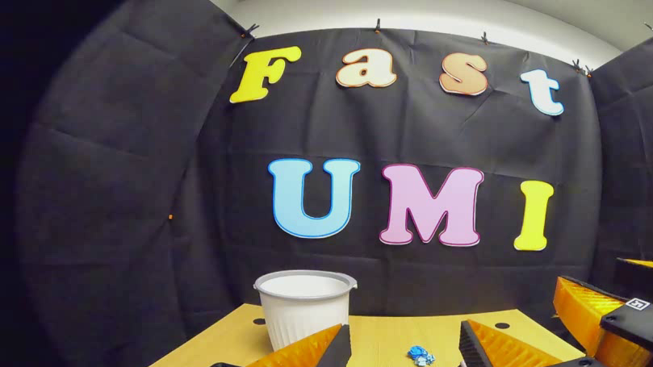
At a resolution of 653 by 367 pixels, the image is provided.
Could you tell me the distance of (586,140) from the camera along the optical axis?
749mm

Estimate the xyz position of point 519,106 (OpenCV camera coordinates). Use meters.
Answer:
(0.812, -0.434, 0.872)

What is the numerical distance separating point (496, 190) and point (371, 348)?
75.7 cm

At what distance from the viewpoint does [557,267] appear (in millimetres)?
682

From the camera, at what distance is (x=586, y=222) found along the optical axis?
0.69 m

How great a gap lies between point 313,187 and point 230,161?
0.38 m

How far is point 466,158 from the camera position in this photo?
2.797ft

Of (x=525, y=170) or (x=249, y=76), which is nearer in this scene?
(x=525, y=170)

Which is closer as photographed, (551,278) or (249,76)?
(551,278)

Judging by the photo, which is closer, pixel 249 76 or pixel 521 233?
pixel 521 233

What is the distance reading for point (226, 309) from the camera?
0.89 m

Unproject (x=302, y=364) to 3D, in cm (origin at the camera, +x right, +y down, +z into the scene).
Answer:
(-1.7, 8.6, 8.6)

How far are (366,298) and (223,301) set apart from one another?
58.6 cm

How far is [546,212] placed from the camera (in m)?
0.75

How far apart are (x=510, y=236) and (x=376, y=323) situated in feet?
2.01

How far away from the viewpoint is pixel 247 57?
1154 millimetres

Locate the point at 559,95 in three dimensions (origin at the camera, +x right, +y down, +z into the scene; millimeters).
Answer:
(1097, -582, 836)

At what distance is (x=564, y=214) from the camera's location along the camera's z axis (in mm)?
726

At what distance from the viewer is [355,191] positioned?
898 mm

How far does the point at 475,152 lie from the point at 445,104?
26.1 centimetres

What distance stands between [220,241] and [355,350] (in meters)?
0.67
